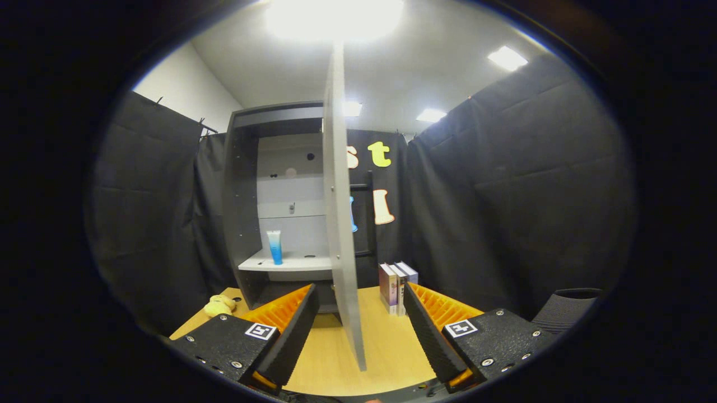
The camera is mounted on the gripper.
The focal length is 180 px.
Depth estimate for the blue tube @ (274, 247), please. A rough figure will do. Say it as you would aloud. Five hundred eighty millimetres
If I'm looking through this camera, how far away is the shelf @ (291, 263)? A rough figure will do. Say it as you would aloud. Five hundred ninety-one millimetres
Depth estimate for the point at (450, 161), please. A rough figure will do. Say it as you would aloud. One thousand one hundred seventy-five millimetres
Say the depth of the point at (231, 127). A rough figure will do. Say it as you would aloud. Four hundred eighty-five millimetres
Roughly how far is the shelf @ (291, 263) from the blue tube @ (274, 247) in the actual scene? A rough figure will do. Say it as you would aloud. Eighty-nine millimetres
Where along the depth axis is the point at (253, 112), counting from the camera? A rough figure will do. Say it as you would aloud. Five hundred four millimetres
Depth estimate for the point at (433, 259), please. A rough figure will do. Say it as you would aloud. One thousand two hundred fourteen millimetres
